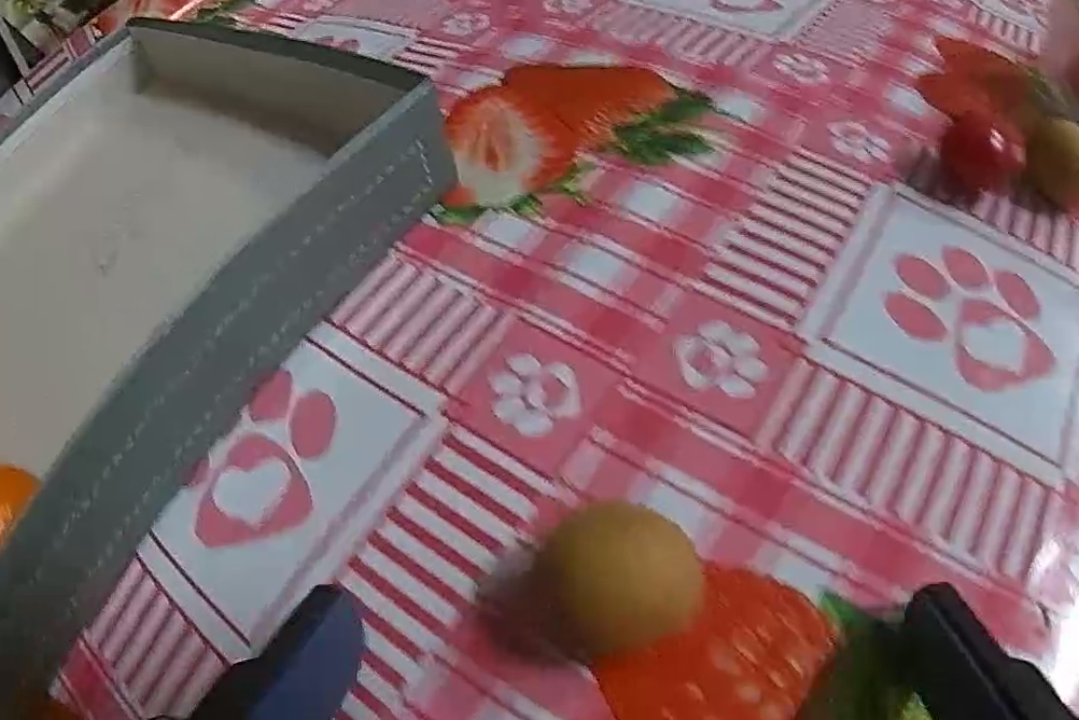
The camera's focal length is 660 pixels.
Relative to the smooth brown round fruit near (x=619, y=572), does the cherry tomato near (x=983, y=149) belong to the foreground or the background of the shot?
the background
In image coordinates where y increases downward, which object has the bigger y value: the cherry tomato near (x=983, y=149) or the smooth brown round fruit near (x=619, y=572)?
the smooth brown round fruit
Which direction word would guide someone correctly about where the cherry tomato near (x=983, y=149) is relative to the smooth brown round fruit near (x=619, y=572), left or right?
right
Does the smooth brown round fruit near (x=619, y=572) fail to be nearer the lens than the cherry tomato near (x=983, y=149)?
no
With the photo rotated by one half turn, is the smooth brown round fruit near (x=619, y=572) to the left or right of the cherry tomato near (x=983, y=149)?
right
